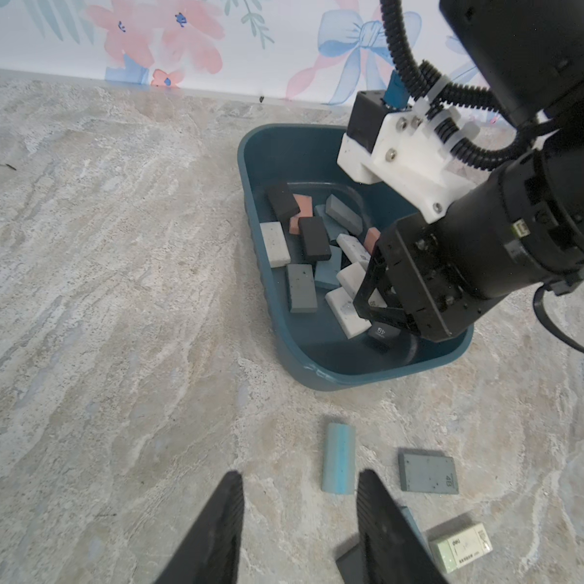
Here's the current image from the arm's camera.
how far is the light blue eraser in front of gripper along the direction its pointing Answer: Still 10.3 centimeters.
Is the gripper's aim off the light blue eraser by no more than 5 centimeters? Return a boolean. Answer: false
